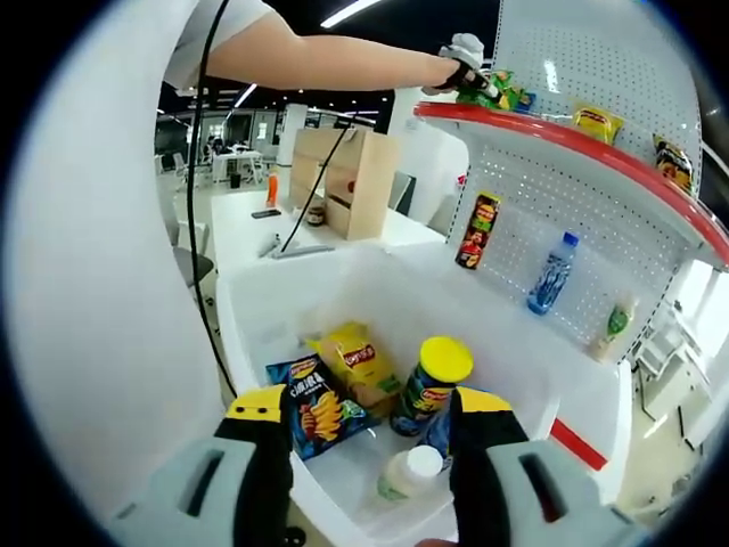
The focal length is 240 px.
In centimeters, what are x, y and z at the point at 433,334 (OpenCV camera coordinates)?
(9.1, 9.6, 36.6)

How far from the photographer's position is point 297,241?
0.946 m

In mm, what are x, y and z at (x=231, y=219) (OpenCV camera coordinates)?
(-725, -273, 1031)

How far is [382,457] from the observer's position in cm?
31.2

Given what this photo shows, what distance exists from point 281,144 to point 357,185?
227.63 inches

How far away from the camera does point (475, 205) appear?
560mm

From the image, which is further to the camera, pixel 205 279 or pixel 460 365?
pixel 205 279

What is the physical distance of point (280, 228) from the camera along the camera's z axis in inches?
40.41

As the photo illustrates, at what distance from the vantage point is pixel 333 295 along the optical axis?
17.54 inches

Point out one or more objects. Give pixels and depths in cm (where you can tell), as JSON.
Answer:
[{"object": "blue drink bottle", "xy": [553, 274], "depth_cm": 44.2}, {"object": "white shopping basket", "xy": [262, 308], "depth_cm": 35.7}, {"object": "yellow-lidded chip canister", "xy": [431, 382], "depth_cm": 26.0}, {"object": "green bottle", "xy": [613, 325]}, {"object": "yellow snack bag", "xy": [355, 359], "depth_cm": 40.2}, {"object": "white-capped bottle", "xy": [408, 473], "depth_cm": 17.3}]

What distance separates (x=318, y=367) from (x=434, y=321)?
0.696ft

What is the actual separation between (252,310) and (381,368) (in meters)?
0.244

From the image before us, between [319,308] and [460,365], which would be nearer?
[460,365]

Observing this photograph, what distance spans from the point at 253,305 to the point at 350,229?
0.729 meters

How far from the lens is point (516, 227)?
0.582m

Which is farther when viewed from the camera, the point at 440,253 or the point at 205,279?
the point at 205,279

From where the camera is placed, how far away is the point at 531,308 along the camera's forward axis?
496 mm

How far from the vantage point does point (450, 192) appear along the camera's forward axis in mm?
2840
